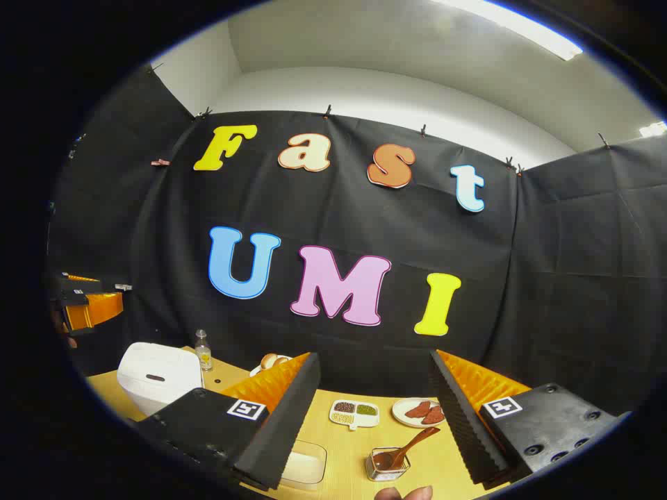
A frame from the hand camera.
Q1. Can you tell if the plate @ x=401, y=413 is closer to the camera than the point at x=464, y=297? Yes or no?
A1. Yes

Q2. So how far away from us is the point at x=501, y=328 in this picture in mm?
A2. 730 millimetres, roughly.

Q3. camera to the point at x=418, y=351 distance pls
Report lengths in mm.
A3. About 776 millimetres from the camera.

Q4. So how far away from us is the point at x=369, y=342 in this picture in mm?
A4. The camera is 795 millimetres from the point at x=369, y=342.

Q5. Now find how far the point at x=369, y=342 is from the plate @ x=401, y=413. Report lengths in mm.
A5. The distance is about 353 millimetres.

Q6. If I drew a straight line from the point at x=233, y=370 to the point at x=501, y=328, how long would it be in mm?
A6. 1188 millimetres

